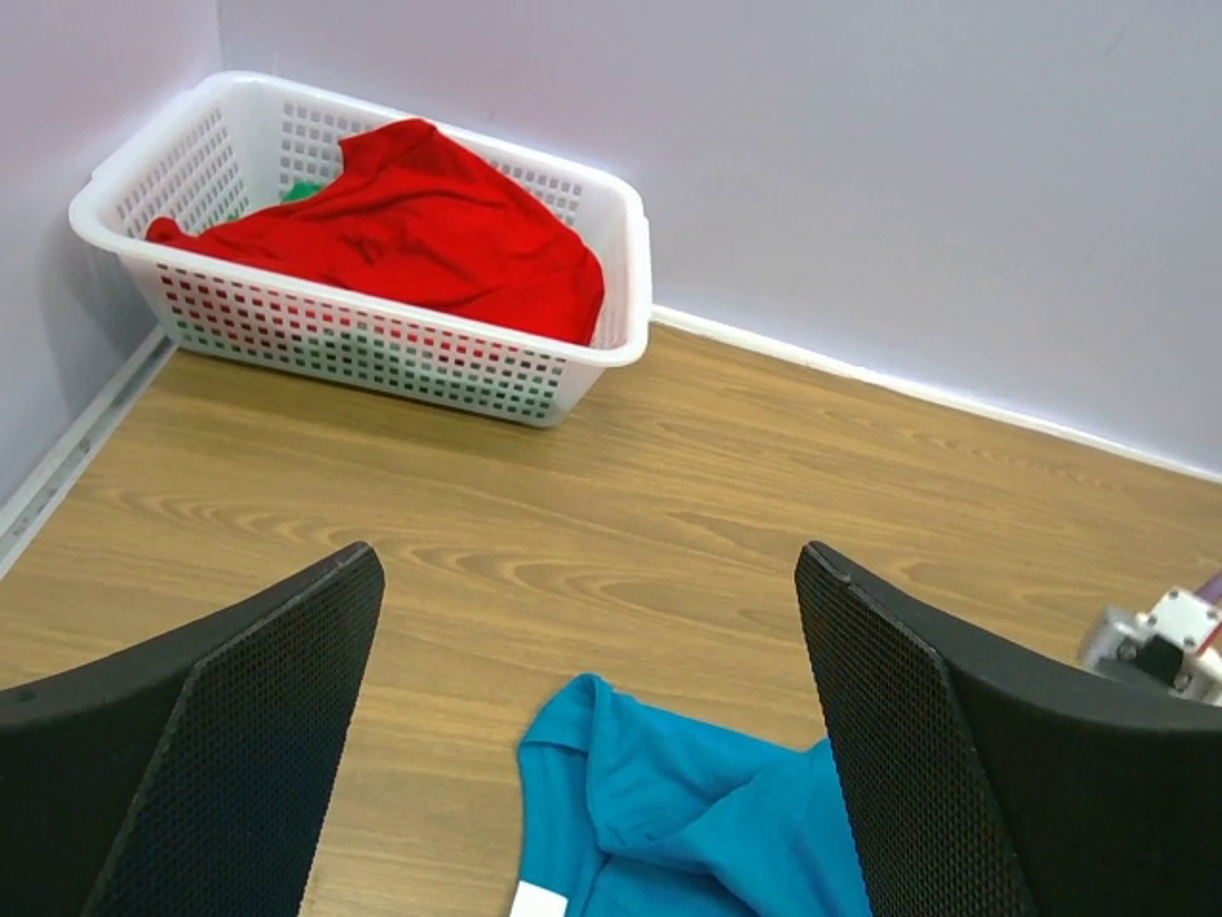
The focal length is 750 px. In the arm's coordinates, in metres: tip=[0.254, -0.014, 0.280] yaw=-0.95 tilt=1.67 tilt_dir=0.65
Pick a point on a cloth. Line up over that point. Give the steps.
Cloth: pixel (659, 812)
Spot straight below the gripper: below the picture
Gap right in the picture ≈ 0.107 m
Gap up in the picture ≈ 0.057 m
Picture right, in the arm's axes = (cos(yaw), sin(yaw)) = (cos(-0.95), sin(-0.95)) = (0.582, -0.813)
Picture up, in the arm's axes = (-sin(yaw), cos(yaw)) = (0.813, 0.582)
Move = gap right × picture right + gap up × picture up = 0.107 × (0.582, -0.813) + 0.057 × (0.813, 0.582) = (0.109, -0.054) m
Goal = tip + move = (0.254, -0.014) + (0.109, -0.054) = (0.363, -0.068) m
Length of the move = √(0.109² + (-0.054)²) = 0.122 m
Lined up to begin with (within 0.02 m)? 0.122 ≥ 0.02, so no
